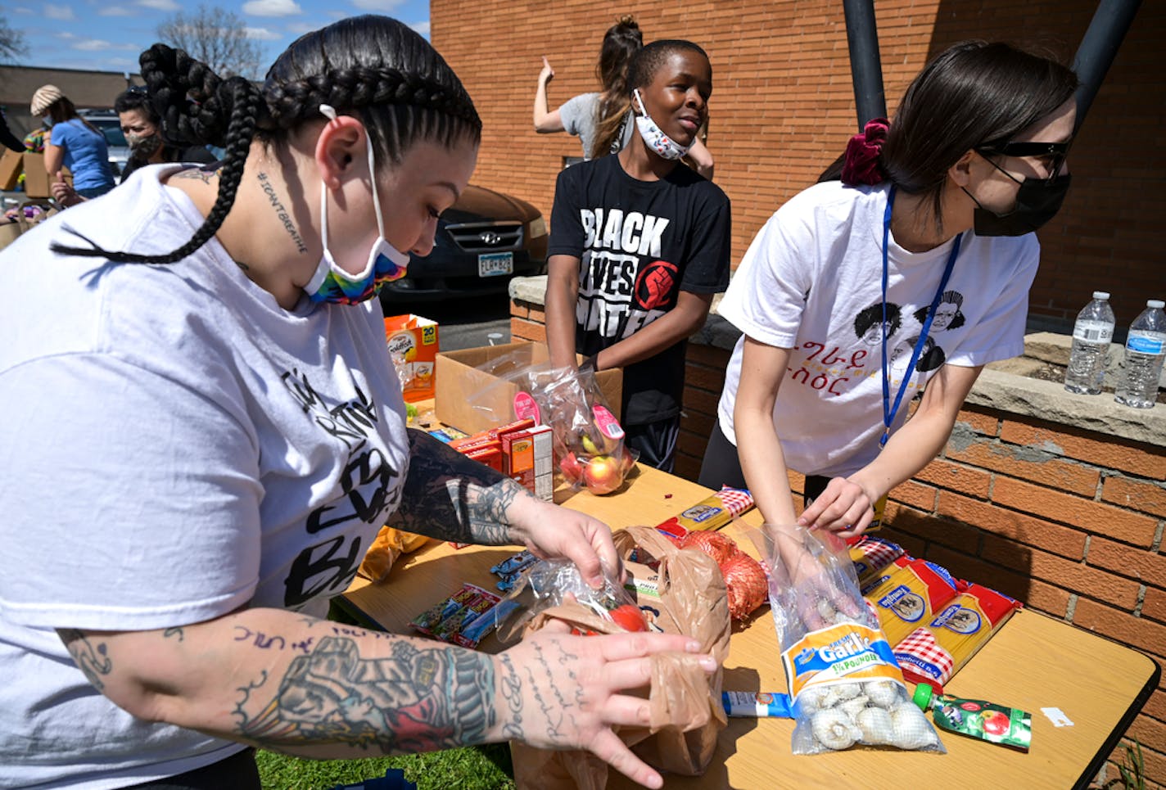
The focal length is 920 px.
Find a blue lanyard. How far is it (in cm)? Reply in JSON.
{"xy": [923, 335], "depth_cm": 133.5}
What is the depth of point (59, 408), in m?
0.693
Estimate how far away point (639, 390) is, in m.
1.864
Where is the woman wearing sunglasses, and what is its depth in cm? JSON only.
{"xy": [893, 269], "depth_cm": 129.3}
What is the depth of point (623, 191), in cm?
182.6
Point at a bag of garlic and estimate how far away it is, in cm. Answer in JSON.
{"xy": [836, 650], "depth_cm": 102.4}
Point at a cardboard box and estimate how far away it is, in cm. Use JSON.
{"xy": [494, 394], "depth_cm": 162.2}
